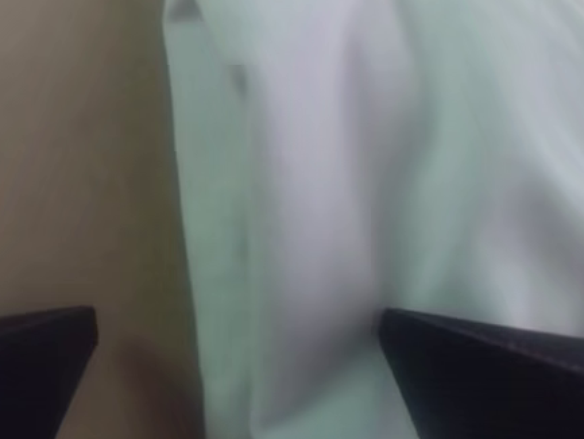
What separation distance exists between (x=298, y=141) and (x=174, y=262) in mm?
52

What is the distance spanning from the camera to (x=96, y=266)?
0.383 feet

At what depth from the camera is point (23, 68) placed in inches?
4.54

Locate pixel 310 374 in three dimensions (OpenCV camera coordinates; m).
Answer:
(0.005, 0.034, 0.099)

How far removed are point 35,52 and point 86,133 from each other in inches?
1.26

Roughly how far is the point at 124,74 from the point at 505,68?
0.108 meters

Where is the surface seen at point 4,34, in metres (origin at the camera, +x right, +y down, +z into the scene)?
(-0.087, -0.057, 0.114)

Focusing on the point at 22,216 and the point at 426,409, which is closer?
the point at 426,409

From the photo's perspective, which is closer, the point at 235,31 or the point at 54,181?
the point at 235,31

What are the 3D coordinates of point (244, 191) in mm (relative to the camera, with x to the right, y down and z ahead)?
(-10, -6, 99)

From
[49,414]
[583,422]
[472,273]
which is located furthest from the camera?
[472,273]

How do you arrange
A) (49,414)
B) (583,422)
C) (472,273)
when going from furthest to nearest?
1. (472,273)
2. (49,414)
3. (583,422)

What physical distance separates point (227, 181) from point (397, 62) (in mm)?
54

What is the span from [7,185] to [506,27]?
5.82 inches

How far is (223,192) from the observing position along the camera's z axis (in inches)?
4.06

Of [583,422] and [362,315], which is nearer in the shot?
[583,422]

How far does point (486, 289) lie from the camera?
0.326ft

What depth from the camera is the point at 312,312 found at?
0.098 m

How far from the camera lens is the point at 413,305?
0.346 ft

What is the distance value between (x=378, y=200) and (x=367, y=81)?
0.096 ft

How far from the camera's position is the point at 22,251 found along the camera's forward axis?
110 millimetres

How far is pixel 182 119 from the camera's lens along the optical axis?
0.402 ft

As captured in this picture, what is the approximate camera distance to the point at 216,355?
104 millimetres
